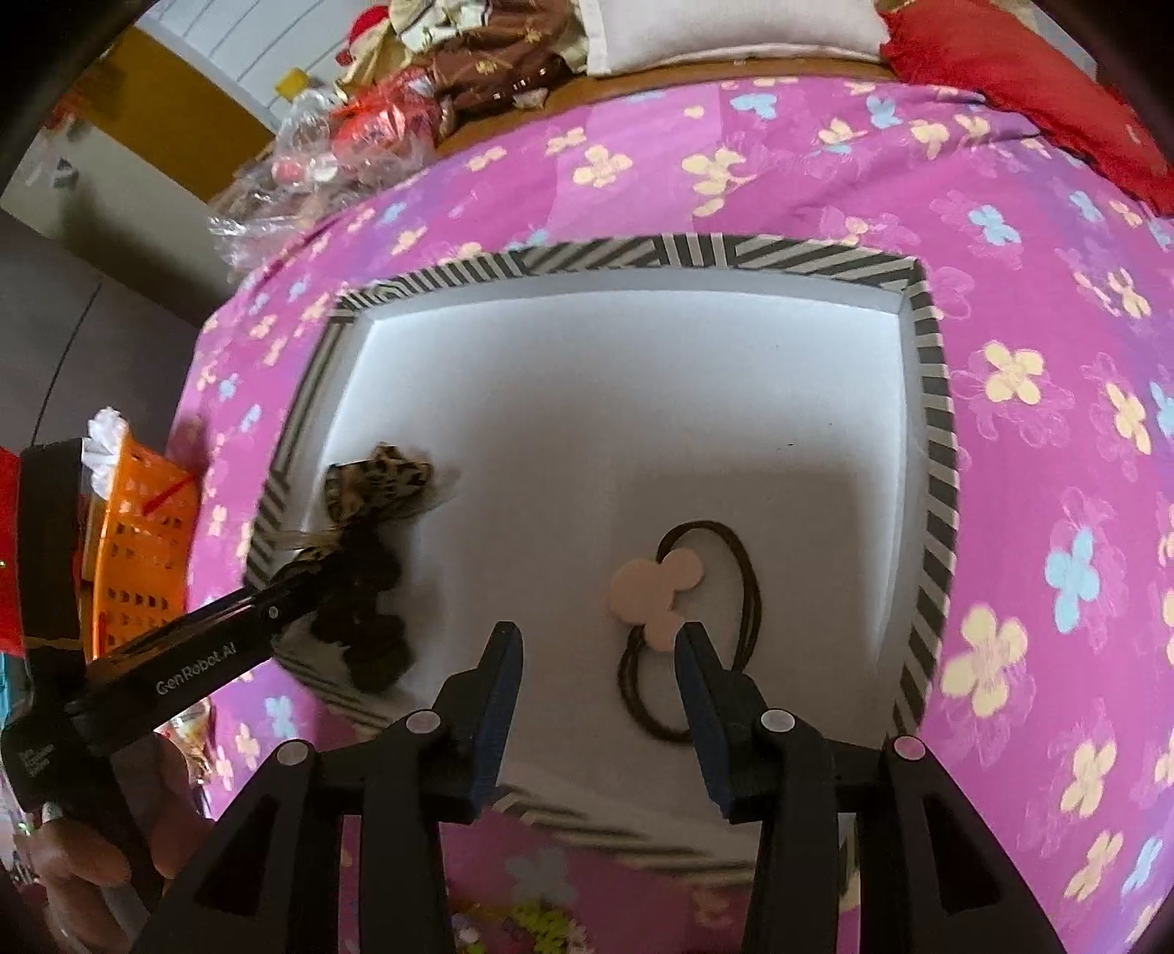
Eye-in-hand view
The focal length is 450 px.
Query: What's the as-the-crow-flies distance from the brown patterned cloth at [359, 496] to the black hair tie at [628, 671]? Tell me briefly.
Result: Best guess: 13.5 centimetres.
